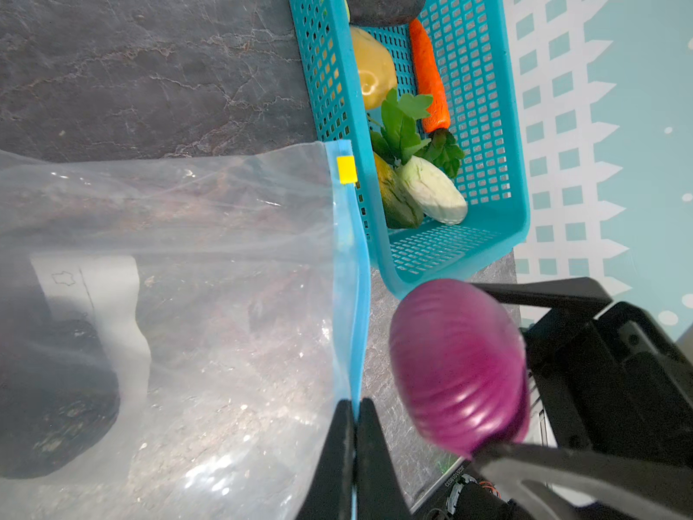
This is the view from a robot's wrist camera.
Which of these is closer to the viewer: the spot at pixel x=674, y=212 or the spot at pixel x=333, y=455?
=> The spot at pixel x=333, y=455 sits closer.
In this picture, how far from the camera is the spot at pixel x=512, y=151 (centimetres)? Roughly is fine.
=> It's about 36 cm away.
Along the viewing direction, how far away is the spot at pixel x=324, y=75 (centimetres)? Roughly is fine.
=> Its depth is about 25 cm.
